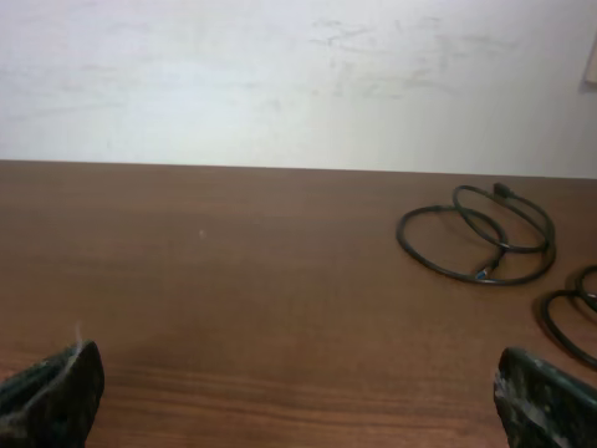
Camera distance of the white wall seen at (282, 75)? A rough figure will do.
Answer:
~562 millimetres.
Tell me how far it is between the point at (514, 310) and the point at (277, 87). A rough figure will do.
Answer:
~409 millimetres.
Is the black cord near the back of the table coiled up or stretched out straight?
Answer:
It is loosely coiled.
depth of the point at (137, 396)
A rough figure will do.
Answer:
~281 millimetres.
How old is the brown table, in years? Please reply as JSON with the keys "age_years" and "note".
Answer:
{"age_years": null, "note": "The photo can't show how old the table is."}
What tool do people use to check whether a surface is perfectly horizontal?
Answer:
A spirit level
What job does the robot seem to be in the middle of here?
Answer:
No task is clearly under way, as the gripper is just over a table and isn't visibly holding anything.
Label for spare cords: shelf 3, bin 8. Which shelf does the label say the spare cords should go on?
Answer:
Shelf 3
